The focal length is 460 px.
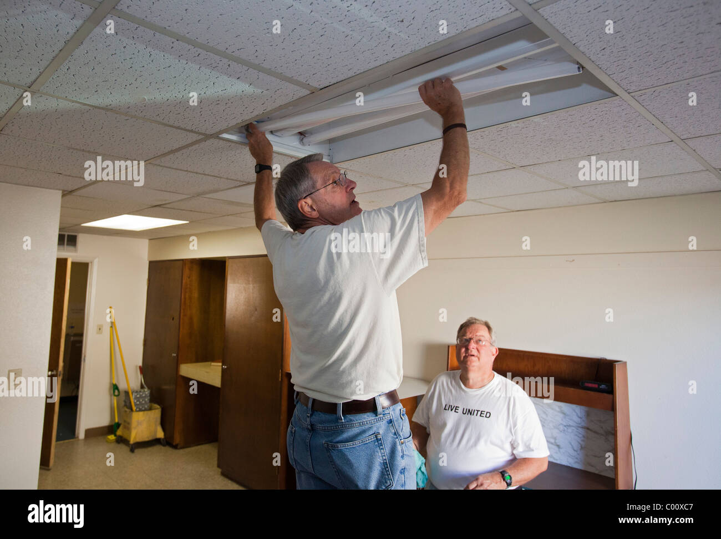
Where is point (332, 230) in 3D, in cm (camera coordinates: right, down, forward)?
(-7, -10, 121)

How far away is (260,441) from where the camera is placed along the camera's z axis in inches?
162

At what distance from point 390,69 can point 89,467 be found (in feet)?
16.7

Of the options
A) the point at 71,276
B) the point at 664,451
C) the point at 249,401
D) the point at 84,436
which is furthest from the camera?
the point at 71,276

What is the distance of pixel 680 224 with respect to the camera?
2.70 m

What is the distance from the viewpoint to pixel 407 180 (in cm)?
263

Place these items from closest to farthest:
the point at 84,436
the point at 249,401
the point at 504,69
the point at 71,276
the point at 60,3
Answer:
1. the point at 60,3
2. the point at 504,69
3. the point at 249,401
4. the point at 84,436
5. the point at 71,276

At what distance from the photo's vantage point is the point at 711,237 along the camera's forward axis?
8.50ft

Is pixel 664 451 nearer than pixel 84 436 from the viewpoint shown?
Yes

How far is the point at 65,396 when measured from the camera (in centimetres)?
715

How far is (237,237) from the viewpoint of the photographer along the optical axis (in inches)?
184

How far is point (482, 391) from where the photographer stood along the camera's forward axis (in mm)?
2461

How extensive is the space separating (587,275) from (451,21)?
2442mm

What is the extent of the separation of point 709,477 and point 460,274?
6.40 ft

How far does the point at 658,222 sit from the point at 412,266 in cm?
234

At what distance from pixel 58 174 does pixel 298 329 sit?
6.64 ft

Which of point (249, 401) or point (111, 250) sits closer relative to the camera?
point (249, 401)

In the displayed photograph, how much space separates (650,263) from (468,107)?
1.77m

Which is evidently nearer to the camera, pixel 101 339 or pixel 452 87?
pixel 452 87

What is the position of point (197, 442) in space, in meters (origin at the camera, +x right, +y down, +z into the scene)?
(-1.92, 2.03, 5.43)

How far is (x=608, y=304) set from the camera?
297cm

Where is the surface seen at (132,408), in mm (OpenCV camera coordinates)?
(-2594, 1589, 5273)

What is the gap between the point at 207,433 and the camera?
18.3ft
